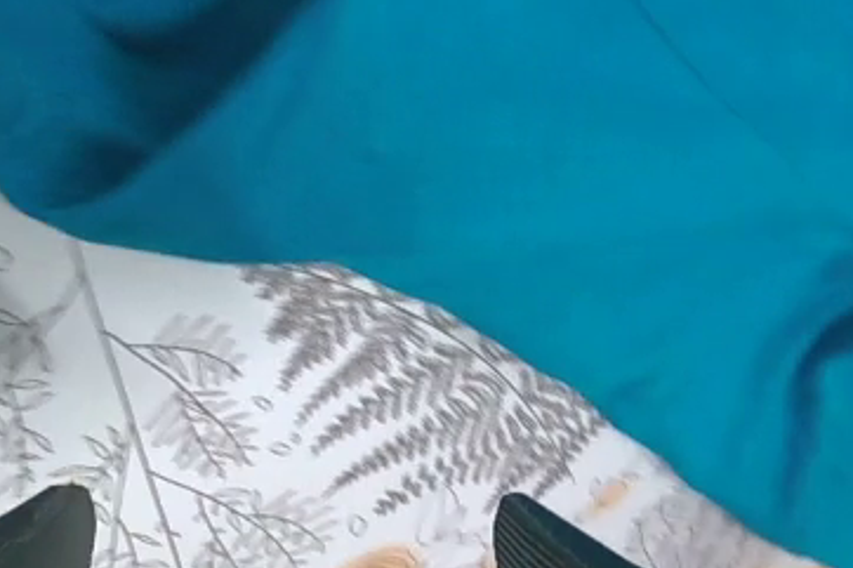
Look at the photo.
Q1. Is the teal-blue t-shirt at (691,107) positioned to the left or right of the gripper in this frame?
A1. Right, that's it.

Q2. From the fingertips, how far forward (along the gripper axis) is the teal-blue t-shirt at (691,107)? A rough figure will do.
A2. 9 centimetres more.

